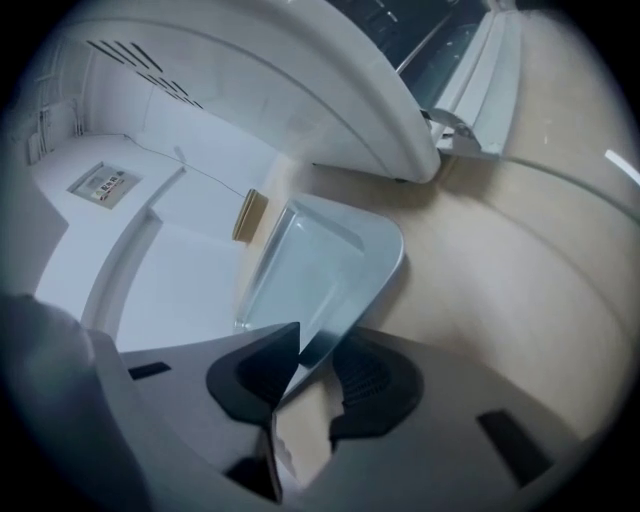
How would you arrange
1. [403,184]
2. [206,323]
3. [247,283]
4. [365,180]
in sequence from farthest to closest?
[206,323], [247,283], [365,180], [403,184]

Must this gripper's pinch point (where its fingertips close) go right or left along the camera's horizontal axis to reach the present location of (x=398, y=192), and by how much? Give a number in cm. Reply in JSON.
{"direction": "right", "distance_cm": 7.0}

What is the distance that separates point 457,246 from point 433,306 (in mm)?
36

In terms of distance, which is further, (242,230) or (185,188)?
(185,188)

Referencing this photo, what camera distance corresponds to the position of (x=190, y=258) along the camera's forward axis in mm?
921

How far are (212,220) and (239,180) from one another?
53.4 cm

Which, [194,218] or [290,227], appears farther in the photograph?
[194,218]

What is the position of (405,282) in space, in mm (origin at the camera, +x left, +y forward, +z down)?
(-54, 86, 18)

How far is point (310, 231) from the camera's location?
18.8 cm

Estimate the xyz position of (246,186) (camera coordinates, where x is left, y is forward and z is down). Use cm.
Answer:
(76.8, 144.6, -71.3)

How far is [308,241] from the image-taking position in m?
0.18

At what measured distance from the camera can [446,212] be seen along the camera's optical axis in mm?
76

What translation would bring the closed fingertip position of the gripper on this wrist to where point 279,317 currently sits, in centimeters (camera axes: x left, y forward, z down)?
(4.5, 8.2, 3.3)

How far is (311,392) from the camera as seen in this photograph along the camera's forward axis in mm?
109

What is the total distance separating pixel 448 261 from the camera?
7.0 centimetres

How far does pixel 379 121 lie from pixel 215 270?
1269mm

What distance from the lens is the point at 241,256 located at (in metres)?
0.49

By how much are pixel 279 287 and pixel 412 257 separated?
0.17 meters

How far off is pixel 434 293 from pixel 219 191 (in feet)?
5.80

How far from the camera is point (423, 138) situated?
0.05m

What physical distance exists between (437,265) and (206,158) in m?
1.85

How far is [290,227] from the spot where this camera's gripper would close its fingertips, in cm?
16.2

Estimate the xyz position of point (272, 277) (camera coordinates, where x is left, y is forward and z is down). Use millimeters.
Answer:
(74, 236, 39)

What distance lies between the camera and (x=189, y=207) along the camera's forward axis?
103.1 cm

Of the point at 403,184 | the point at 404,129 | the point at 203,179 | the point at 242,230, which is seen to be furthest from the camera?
the point at 203,179

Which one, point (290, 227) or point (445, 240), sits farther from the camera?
point (290, 227)

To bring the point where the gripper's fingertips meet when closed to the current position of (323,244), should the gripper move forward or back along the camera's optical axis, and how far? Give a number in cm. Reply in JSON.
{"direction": "forward", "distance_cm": 3.9}
